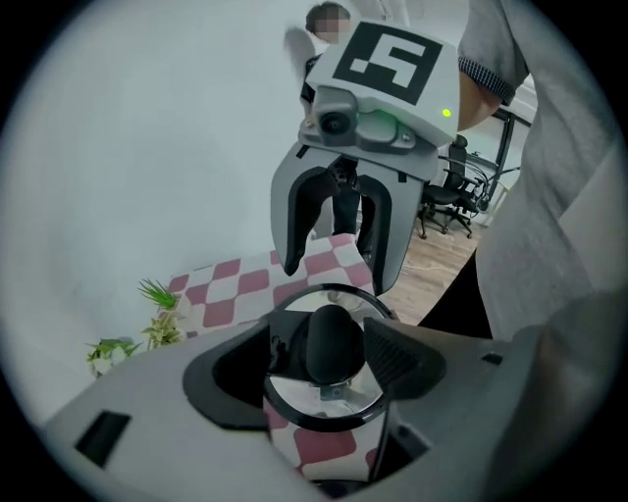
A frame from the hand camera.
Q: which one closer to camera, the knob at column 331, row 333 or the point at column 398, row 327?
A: the point at column 398, row 327
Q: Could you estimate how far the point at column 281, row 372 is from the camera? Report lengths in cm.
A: 15.8 cm
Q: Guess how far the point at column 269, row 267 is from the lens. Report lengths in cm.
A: 36.9 cm
